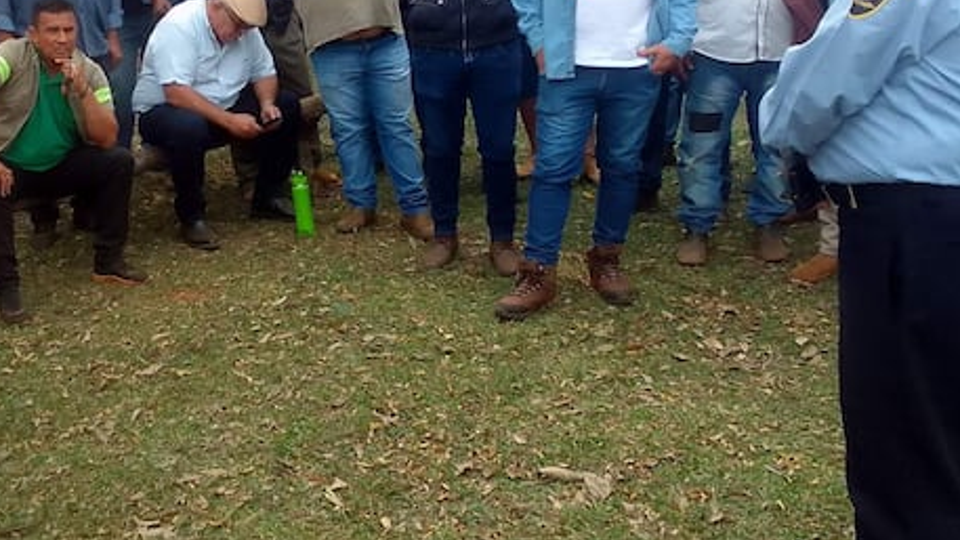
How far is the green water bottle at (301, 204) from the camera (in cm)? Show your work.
Endpoints: (297, 169), (306, 237)
True span ≈ 36.8 cm
Span in the image = √((306 - 297)² + (237 - 169)²) = 69 px
Focal length ≈ 1140 px
Depth = focal length · true span / span in the image = 1140 · 36.8 / 69 = 608.0 cm
